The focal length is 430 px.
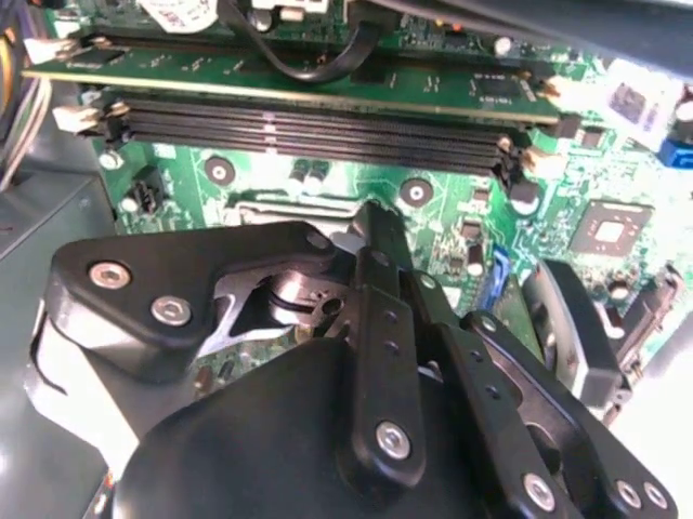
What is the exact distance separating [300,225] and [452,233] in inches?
2.96

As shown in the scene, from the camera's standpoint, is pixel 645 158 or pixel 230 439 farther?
pixel 645 158

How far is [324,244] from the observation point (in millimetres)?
115

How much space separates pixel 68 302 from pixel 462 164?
0.120 metres

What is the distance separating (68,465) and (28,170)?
0.429 ft

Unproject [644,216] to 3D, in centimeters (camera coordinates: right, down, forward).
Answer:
(10.7, -1.4, 15.2)

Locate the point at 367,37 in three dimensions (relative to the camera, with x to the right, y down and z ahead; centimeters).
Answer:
(0.5, -5.3, 10.2)

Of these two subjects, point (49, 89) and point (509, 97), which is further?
point (49, 89)

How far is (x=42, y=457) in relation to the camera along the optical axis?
170 millimetres

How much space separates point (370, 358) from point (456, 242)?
10.5 cm

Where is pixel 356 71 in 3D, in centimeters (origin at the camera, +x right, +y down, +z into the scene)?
(0.3, -5.1, 11.6)

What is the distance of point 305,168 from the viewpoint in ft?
0.526

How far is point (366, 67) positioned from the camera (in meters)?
0.119

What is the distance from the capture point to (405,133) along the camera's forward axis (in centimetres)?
14.2

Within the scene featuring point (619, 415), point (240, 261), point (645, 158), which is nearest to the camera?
point (240, 261)

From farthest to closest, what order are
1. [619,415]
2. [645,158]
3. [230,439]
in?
1. [619,415]
2. [645,158]
3. [230,439]

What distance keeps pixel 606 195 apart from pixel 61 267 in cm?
16.3

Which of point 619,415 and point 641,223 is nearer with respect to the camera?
point 641,223

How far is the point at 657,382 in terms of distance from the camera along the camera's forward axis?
205 mm

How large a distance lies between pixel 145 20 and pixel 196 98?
27mm

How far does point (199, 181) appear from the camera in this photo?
0.171m

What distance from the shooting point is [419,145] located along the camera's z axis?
0.142 m

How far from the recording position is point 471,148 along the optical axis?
141 mm
